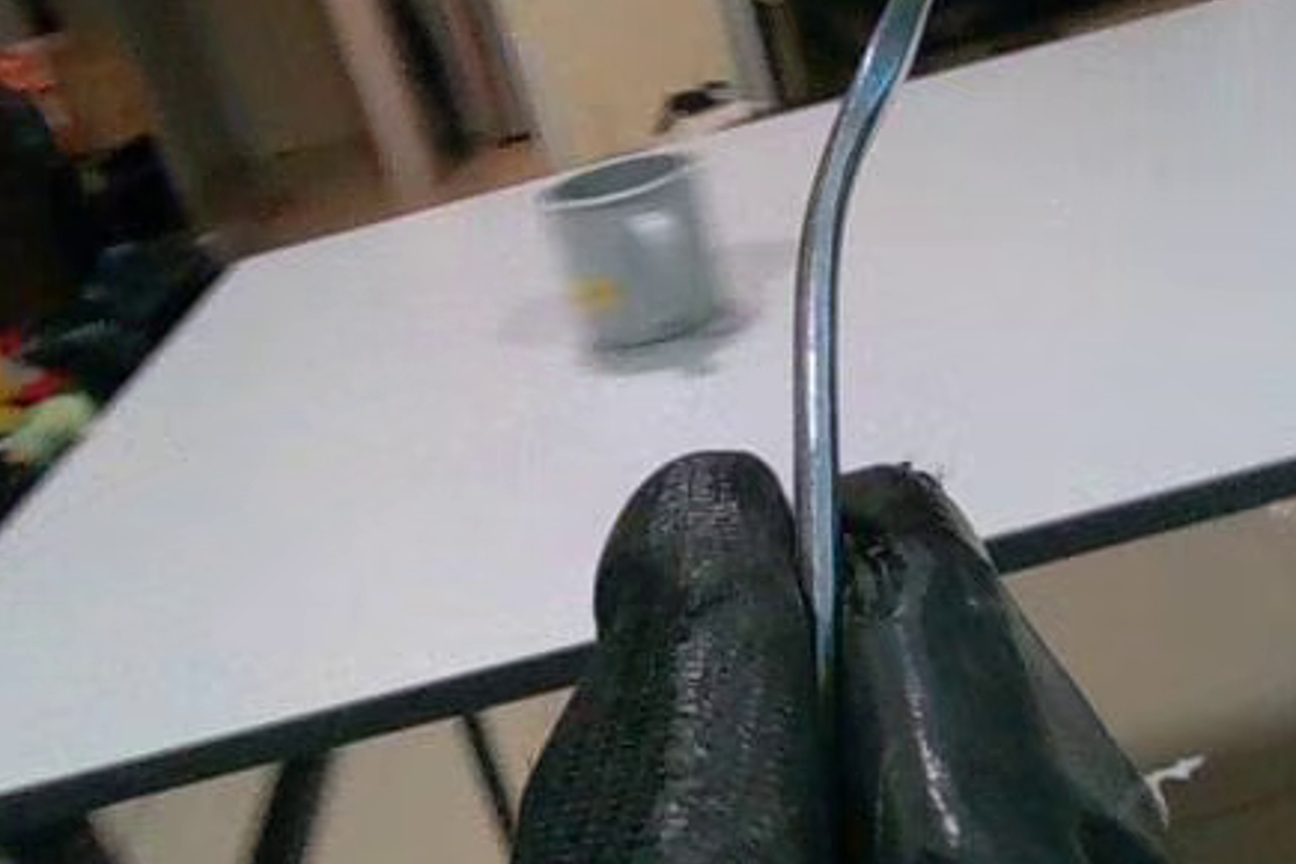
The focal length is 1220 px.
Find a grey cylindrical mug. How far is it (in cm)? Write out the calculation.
Pixel: (624, 218)
Endpoints: (565, 267), (703, 232)
Size in pixels = √((703 - 565)² + (267 - 232)²) = 142 px
True size ≈ 6.6 cm
Distance = focal length × true size / size in pixels = 1220 × 6.6 / 142 = 56.7 cm
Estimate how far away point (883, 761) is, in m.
0.064
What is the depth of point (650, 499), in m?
0.088
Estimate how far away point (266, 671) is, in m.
0.395
